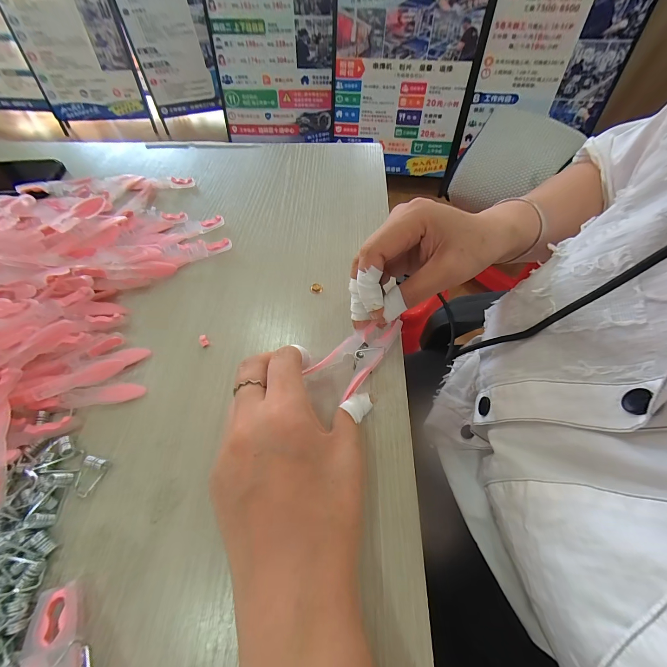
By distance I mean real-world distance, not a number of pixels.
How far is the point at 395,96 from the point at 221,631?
5.377 ft

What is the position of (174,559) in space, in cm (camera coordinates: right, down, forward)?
(-9.1, 13.0, 17.0)

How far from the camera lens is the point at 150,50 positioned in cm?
169.9

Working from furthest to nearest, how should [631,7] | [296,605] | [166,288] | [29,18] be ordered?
1. [29,18]
2. [631,7]
3. [166,288]
4. [296,605]

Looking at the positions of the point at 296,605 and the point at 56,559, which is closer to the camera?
the point at 296,605

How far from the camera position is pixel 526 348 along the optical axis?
0.697 ft

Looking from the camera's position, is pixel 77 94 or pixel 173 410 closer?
pixel 173 410

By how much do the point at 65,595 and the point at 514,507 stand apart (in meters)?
0.254

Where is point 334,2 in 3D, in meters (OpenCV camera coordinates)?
(0.005, -1.393, 1.245)

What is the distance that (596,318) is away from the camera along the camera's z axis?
183 mm

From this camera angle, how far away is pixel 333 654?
108 millimetres

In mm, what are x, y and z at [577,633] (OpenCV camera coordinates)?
(108, 133, 131)

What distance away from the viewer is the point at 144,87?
1854mm

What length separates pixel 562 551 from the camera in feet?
0.474

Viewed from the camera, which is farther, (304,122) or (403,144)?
(304,122)

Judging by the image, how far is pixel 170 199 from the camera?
362mm

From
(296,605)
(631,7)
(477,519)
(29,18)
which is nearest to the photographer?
(296,605)

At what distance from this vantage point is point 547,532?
15.3 cm

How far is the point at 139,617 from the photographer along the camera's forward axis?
0.158 meters

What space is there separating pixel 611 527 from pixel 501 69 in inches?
65.44

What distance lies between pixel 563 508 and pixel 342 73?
1.606m

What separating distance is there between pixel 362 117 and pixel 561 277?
1.455 metres

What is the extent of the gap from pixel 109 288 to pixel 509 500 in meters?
0.358
